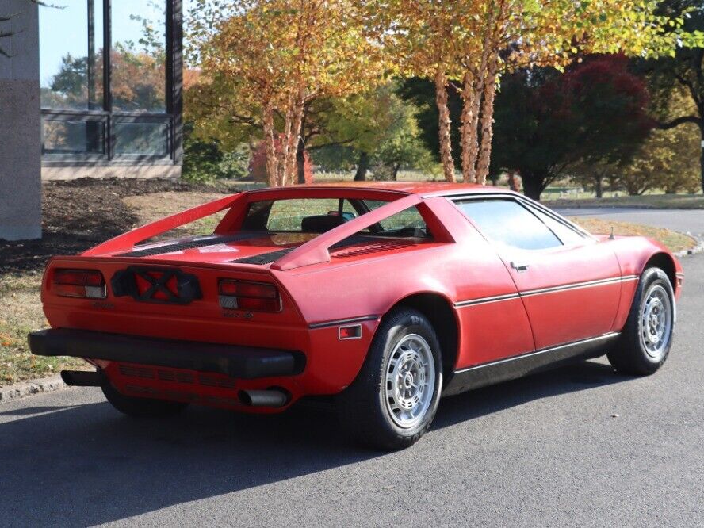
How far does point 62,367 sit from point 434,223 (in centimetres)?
332

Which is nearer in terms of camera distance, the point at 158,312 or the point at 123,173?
the point at 158,312

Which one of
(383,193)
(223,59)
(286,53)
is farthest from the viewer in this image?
(223,59)

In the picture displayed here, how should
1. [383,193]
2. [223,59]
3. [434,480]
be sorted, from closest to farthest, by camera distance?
[434,480] → [383,193] → [223,59]

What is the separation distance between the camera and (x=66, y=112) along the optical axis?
62.5 ft

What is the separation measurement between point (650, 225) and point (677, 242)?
588 cm

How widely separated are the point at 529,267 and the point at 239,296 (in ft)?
6.89

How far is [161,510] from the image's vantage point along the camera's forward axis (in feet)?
15.1

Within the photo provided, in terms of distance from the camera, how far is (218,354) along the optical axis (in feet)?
16.8

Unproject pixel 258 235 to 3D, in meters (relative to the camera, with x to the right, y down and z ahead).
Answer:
(-0.61, -0.19, 6.70)

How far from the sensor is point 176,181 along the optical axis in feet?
64.4

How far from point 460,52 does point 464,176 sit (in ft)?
7.66

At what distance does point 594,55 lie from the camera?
42003 millimetres

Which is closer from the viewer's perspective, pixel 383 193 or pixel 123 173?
pixel 383 193

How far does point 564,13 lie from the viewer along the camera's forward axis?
14529 millimetres

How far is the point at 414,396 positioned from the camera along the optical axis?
5670mm

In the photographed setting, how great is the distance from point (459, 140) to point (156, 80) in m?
24.6

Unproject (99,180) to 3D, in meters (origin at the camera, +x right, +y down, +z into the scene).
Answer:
(-4.59, -1.52, 18.84)

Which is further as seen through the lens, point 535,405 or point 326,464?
point 535,405

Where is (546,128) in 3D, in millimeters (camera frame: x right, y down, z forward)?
(7796, -5414, 41422)

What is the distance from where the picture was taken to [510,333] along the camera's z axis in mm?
6252

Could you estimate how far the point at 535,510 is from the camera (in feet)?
14.9

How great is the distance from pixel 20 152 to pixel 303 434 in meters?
8.60
